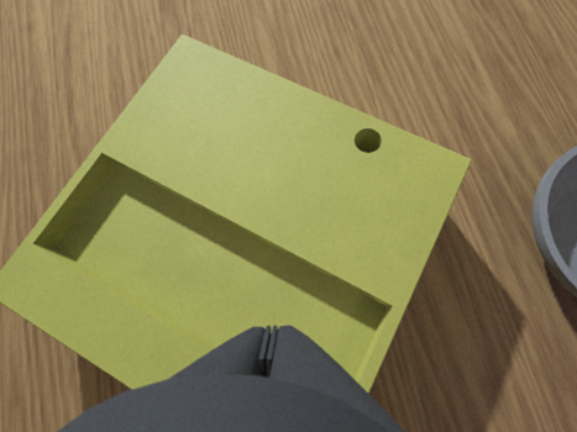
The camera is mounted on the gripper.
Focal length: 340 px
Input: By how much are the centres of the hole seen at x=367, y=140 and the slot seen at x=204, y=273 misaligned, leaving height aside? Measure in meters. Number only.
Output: 0.10
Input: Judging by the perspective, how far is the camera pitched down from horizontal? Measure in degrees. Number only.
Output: 73
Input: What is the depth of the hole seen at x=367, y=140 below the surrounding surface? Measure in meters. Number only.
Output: 0.02
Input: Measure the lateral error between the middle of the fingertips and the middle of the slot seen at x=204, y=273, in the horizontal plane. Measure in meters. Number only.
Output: 0.04
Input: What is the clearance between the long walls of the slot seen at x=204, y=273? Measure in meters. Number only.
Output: 0.05
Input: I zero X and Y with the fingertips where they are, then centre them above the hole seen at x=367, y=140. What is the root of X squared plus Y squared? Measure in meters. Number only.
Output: 0.10
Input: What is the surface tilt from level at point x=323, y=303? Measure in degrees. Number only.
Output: 0
